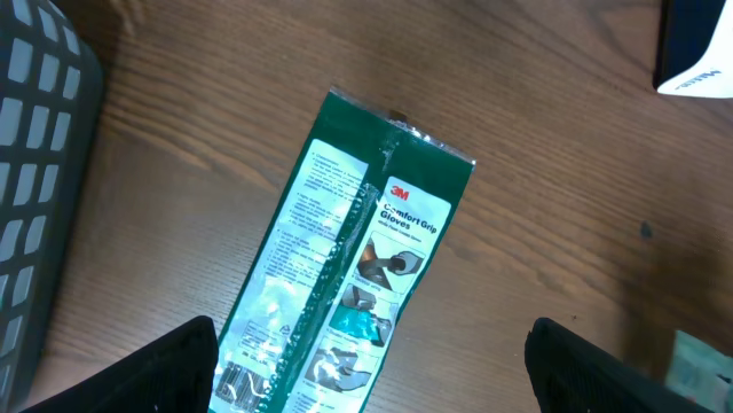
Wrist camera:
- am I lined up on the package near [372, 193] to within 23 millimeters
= no
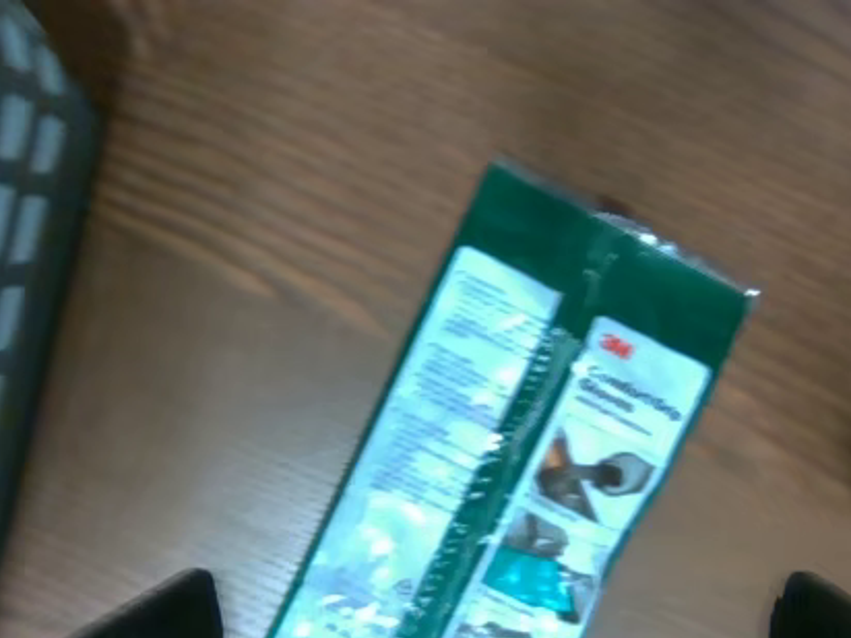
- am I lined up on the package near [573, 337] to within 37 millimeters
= no
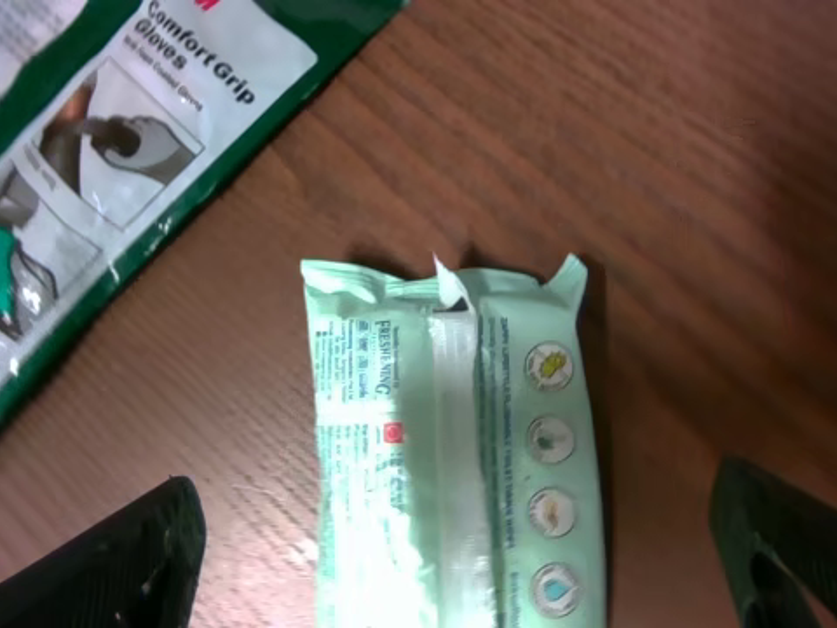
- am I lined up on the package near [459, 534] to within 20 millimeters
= no
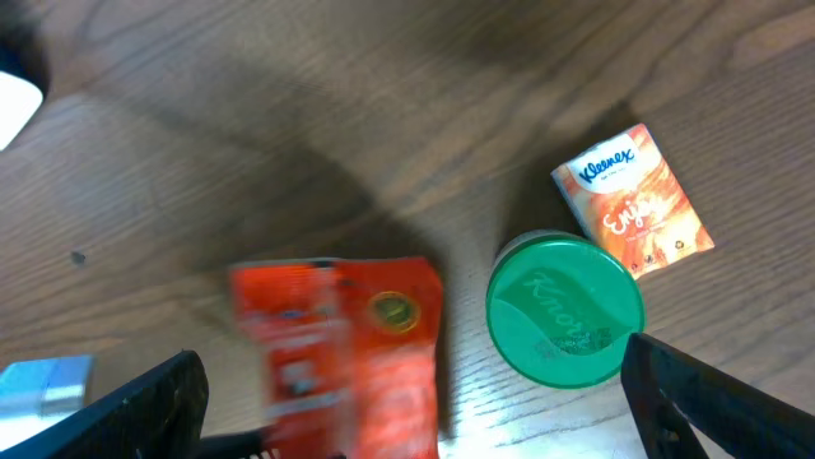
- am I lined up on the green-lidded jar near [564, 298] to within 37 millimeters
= no
